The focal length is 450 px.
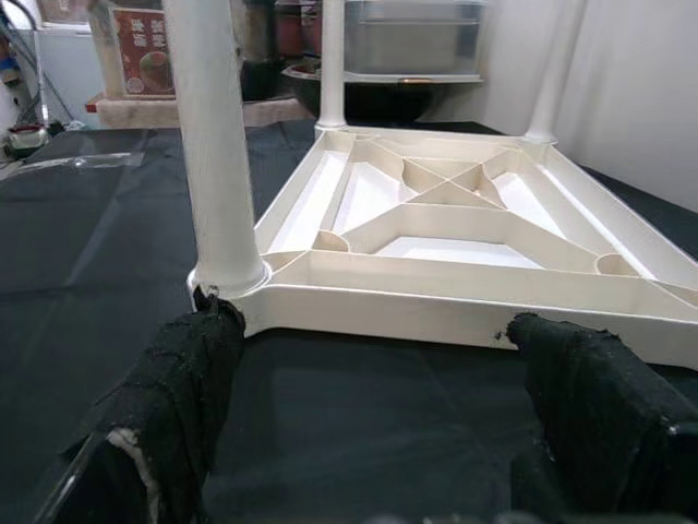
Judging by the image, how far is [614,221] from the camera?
16.54 inches

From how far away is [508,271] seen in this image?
271 millimetres

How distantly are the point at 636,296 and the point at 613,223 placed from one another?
17.4 centimetres

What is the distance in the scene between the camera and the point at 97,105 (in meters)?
0.989

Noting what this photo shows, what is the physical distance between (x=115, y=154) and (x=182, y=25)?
503 mm

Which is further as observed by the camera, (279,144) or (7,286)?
(279,144)

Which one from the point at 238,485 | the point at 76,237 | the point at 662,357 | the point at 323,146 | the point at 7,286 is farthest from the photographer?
the point at 323,146

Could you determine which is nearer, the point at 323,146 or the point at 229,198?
the point at 229,198

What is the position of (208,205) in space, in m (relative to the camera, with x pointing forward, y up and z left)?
(0.242, 0.031, 0.078)

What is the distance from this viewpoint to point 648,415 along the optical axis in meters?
0.063

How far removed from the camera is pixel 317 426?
0.714 ft

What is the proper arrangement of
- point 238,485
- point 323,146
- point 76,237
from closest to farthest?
point 238,485
point 76,237
point 323,146

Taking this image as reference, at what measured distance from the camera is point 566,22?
1.837 feet

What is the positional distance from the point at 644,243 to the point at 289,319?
11.95 inches

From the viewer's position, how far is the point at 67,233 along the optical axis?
15.66 inches

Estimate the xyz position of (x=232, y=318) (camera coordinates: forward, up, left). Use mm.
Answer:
(102, -13, 27)

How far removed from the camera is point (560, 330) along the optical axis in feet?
0.293

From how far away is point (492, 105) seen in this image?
33.20 inches

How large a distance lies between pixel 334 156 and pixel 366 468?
0.485m

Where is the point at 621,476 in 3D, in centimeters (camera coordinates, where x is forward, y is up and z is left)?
(6.8, -3.3, -4.1)

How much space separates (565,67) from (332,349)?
53.7cm

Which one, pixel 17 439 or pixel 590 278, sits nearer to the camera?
pixel 17 439

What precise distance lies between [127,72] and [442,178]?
2.890 feet
